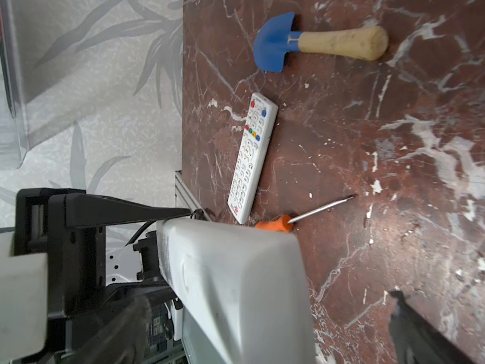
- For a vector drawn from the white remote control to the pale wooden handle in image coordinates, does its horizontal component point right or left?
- right
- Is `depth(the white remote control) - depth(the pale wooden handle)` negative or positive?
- positive
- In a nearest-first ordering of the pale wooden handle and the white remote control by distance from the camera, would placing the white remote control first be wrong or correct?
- wrong
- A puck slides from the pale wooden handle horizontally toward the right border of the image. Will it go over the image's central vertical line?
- no
